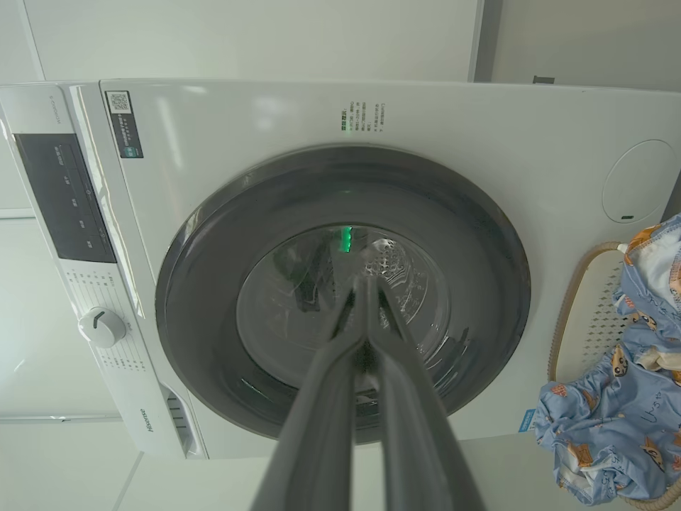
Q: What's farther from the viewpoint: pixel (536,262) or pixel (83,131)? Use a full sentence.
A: Checking pixel (536,262) against pixel (83,131), the farther from the camera turns out to be pixel (536,262).
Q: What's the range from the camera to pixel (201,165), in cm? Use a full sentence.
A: From where the picture was taken, pixel (201,165) is about 38.1 cm away.
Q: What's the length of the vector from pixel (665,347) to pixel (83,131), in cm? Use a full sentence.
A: The direct distance between pixel (665,347) and pixel (83,131) works out to 69.7 cm.
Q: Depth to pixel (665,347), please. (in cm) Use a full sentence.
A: The range from the camera to pixel (665,347) is 39.4 cm.
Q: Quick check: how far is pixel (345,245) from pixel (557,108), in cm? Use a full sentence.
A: The estimated distance from pixel (557,108) to pixel (345,245) is 28.9 cm.
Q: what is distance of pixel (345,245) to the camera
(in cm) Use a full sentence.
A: From the viewpoint of this photo, pixel (345,245) is 47.3 cm away.
